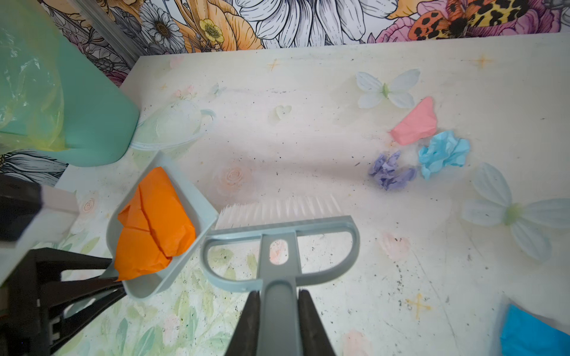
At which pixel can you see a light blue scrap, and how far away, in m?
[442,152], 0.272 m

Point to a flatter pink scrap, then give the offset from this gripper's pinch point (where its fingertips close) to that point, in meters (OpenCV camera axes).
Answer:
(415, 121), offset (0.216, -0.149, 0.220)

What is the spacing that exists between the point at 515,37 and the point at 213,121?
1.796 ft

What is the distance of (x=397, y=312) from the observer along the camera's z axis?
239 millimetres

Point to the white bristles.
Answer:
(278, 207)

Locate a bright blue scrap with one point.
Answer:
[531, 333]

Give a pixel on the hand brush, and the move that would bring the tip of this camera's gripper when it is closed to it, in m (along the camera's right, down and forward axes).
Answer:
(278, 227), offset (0.000, -0.029, 0.023)

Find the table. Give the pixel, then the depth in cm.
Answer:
(308, 122), 37.6 cm

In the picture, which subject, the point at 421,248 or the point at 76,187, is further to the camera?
the point at 76,187

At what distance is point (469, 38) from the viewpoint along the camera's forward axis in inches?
13.46

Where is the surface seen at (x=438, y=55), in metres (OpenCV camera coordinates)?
(0.278, -0.216, 0.347)

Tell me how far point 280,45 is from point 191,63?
262mm

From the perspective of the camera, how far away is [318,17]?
40.9 cm

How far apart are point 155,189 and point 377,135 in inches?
12.82

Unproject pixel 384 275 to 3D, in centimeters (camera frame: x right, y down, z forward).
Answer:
(13.5, 10.5, 25.6)

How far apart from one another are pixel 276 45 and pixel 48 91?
1.476ft

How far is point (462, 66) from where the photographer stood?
1.074ft

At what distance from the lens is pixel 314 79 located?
410mm

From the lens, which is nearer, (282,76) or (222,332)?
(222,332)

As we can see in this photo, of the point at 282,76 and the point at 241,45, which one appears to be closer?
the point at 282,76

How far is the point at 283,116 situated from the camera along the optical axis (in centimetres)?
40.0

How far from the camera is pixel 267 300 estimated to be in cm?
8.1

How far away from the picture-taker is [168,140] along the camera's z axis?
1.556 feet
